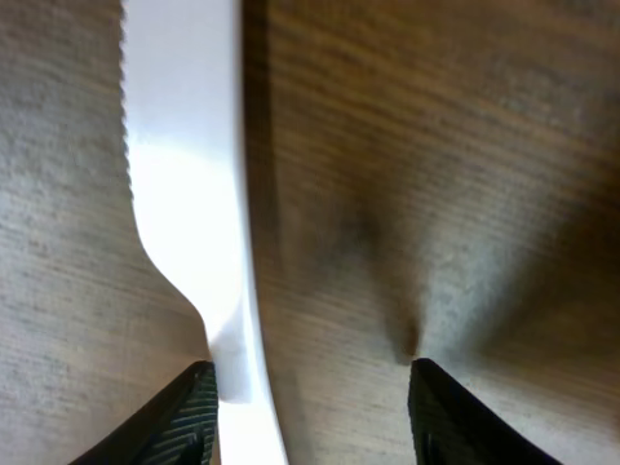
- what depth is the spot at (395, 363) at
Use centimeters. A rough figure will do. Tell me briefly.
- Along the camera's viewing axis, the spot at (395, 363) is 10 centimeters out.
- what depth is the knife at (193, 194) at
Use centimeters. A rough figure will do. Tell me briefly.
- Along the camera's viewing axis, the knife at (193, 194) is 8 centimeters out.
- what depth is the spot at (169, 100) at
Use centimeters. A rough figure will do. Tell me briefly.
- Along the camera's viewing axis, the spot at (169, 100) is 7 centimeters out.
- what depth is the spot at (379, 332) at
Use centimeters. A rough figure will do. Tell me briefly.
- Along the camera's viewing axis, the spot at (379, 332) is 10 centimeters out.
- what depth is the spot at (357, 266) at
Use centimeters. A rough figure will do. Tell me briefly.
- Along the camera's viewing axis, the spot at (357, 266) is 9 centimeters out.
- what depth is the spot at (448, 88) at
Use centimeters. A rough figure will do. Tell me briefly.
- Along the camera's viewing axis, the spot at (448, 88) is 7 centimeters out.
